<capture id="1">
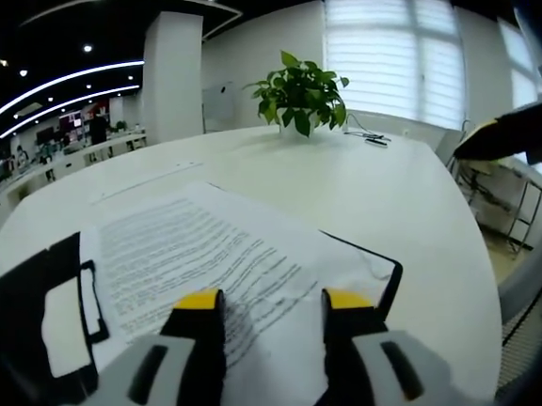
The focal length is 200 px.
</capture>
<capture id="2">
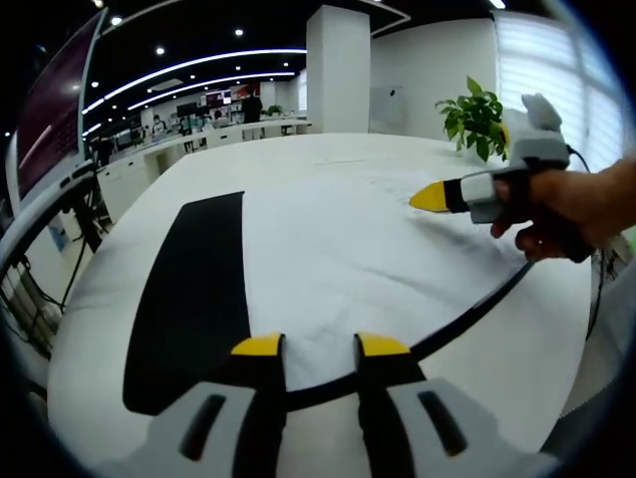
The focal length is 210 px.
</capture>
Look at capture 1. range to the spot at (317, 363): 7 centimeters
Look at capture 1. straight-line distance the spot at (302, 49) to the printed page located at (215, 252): 278 centimeters
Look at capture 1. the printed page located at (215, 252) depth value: 16 centimeters
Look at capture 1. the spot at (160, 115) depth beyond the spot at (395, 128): 37 centimeters
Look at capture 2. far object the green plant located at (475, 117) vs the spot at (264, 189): the green plant located at (475, 117)
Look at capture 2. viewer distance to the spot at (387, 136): 102 centimeters
